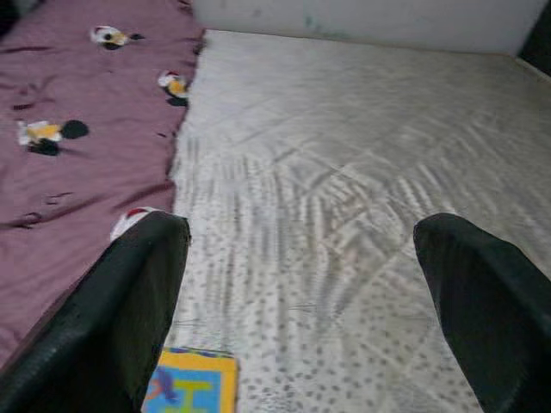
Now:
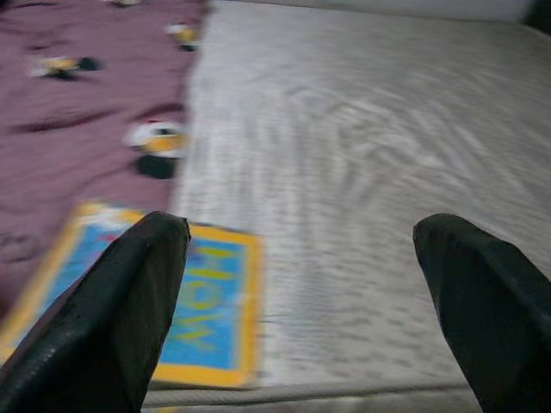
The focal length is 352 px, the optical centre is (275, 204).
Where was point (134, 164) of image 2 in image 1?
hidden
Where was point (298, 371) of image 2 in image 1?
out of view
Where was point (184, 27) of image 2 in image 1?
[174, 77]
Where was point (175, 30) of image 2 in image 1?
[164, 82]
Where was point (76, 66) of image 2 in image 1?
[61, 134]
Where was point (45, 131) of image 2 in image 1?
[27, 226]
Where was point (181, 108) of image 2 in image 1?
[166, 187]
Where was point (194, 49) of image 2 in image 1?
[183, 102]
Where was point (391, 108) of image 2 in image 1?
[378, 178]
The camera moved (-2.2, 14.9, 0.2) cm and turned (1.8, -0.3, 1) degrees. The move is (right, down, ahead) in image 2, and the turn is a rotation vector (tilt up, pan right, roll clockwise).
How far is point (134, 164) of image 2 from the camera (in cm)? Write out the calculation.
In image 1: hidden, so can't triangulate
Depth by eye ≈ 43.3 cm
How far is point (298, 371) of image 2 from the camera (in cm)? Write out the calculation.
In image 1: out of view, so can't triangulate
Depth by eye ≈ 28.4 cm
